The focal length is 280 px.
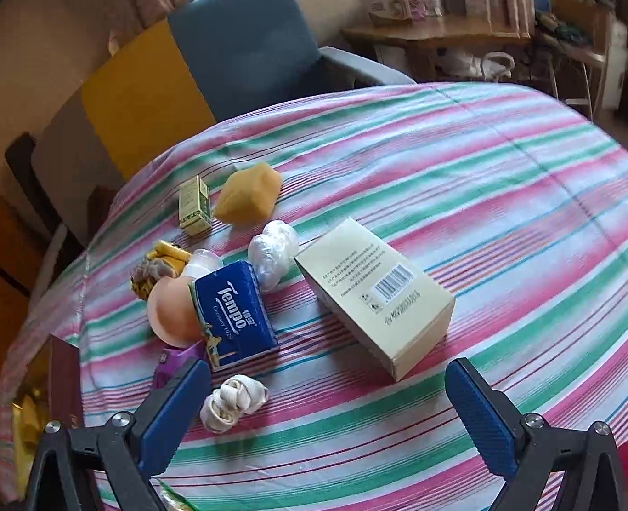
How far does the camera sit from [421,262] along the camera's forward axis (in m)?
0.214

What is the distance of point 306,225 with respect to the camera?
280 millimetres

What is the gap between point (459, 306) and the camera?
18.3 cm

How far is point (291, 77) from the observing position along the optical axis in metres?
0.741

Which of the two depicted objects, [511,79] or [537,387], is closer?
[537,387]

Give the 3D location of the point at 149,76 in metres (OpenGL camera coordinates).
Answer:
(-0.506, 0.558, -0.630)

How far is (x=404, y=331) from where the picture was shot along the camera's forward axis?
0.136 m

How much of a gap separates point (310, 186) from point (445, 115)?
0.706 ft

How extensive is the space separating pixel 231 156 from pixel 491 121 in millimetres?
358

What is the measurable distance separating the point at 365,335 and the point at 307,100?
387mm

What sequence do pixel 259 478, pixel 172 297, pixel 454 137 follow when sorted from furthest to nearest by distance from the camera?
pixel 454 137, pixel 172 297, pixel 259 478

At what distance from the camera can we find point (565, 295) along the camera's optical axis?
0.151 metres

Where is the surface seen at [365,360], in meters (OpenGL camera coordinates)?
(0.035, -0.072, -0.184)

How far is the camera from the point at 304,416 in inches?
6.79

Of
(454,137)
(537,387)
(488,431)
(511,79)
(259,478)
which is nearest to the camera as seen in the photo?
(488,431)

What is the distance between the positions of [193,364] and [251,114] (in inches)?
15.77

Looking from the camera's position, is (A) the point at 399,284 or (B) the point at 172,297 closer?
(A) the point at 399,284

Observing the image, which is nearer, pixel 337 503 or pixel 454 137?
pixel 337 503

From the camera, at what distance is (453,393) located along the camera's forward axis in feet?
0.310

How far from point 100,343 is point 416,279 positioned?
381 mm

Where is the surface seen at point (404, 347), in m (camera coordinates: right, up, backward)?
(0.045, -0.046, -0.132)

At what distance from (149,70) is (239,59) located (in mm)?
284

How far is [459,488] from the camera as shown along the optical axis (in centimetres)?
10.9
